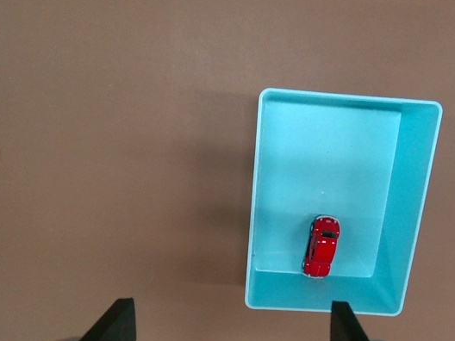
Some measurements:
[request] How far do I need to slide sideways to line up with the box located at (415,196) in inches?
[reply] About 10 inches to the right.
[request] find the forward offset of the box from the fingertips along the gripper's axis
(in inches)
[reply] 13 inches forward.
